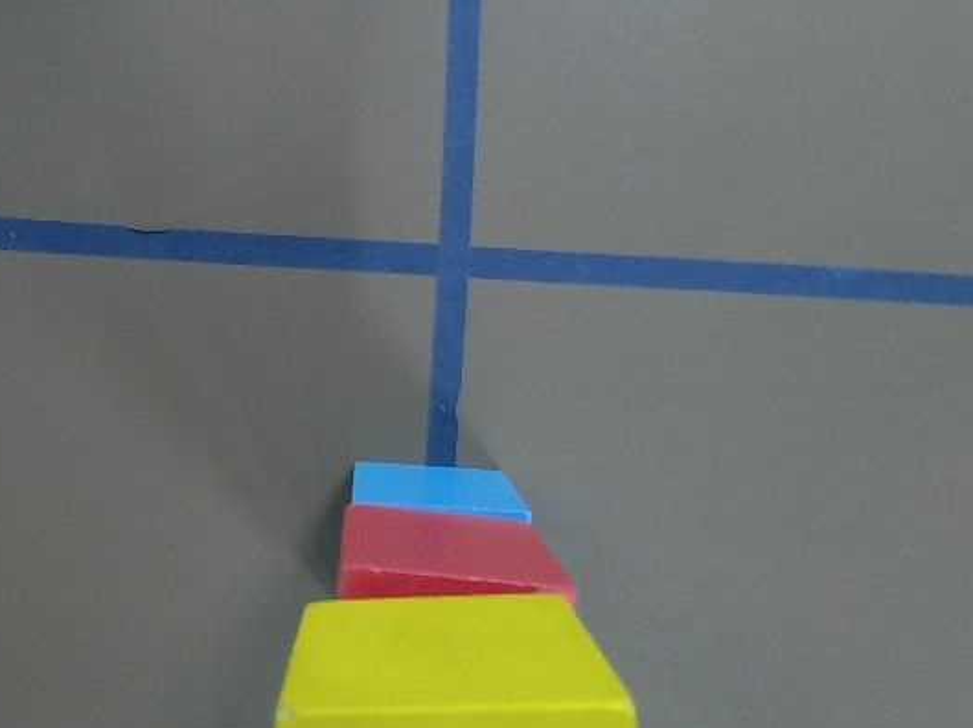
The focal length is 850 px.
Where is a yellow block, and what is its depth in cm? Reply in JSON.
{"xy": [447, 686], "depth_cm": 13.4}
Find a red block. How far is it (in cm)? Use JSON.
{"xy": [398, 550], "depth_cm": 19.5}
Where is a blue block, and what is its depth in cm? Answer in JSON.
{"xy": [411, 486], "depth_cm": 24.9}
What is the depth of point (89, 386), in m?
0.270
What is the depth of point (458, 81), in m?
0.266
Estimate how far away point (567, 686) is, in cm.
13.3
